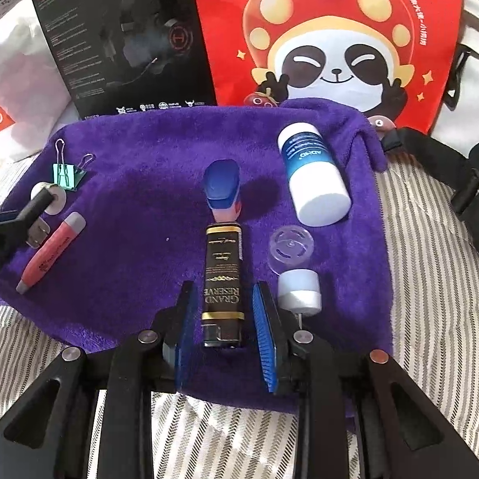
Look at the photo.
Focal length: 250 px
Vertical direction in the photo, the white-and-blue bottle at (312, 179) to the small white cylinder: down.
Since the blue-capped pink bottle at (222, 191) won't move, the small white cylinder must go to the left in the image to meet it.
For the small white cylinder to get to the pink tube, it must be dragged across the image to the left.
direction to move the blue-capped pink bottle at (222, 191) to reach the white-and-blue bottle at (312, 179), left or right: right
